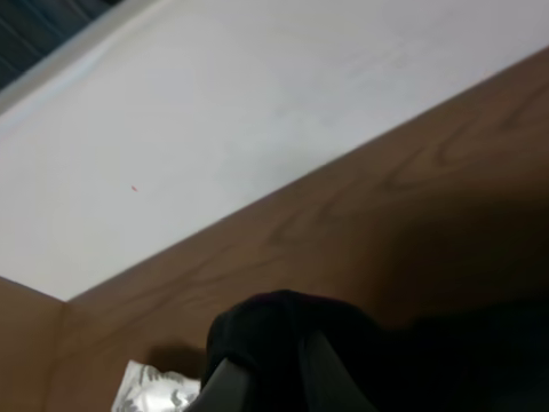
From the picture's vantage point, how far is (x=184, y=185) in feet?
2.128

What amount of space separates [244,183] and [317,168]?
0.447ft

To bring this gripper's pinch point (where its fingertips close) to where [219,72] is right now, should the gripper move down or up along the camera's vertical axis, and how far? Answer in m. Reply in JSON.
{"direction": "up", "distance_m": 0.218}

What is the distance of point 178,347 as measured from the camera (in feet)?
2.007

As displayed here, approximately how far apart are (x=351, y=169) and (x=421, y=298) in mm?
251

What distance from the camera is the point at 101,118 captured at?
0.526m

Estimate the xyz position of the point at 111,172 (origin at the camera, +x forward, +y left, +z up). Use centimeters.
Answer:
(59.5, 26.2, 5.4)

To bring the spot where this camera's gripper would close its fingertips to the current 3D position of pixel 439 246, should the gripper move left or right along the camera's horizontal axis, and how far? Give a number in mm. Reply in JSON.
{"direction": "right", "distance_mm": 225}

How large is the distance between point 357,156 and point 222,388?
625mm

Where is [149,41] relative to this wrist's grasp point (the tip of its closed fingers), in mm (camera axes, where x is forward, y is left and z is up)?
(369, 156, 240)

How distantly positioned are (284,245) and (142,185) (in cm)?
26.0

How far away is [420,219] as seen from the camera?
536 millimetres

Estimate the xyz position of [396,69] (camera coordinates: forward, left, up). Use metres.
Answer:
(0.564, -0.186, 0.208)

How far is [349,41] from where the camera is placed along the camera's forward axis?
1.700 ft

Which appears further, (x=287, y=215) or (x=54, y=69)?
(x=287, y=215)

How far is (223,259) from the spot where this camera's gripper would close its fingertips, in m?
0.585

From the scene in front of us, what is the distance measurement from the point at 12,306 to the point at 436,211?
787mm

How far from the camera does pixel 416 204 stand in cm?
55.0

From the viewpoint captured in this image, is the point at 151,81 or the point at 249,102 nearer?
the point at 151,81

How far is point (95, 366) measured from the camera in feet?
2.214

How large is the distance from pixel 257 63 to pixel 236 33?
5.0 cm

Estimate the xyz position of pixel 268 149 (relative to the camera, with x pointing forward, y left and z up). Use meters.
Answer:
(0.626, 0.011, 0.095)

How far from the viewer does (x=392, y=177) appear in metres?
0.595

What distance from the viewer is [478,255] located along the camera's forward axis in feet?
1.547

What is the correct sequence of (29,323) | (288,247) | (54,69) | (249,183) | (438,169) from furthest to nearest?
1. (29,323)
2. (249,183)
3. (288,247)
4. (438,169)
5. (54,69)

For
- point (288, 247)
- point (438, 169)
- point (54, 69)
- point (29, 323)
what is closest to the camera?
point (54, 69)

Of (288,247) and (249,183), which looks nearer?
(288,247)
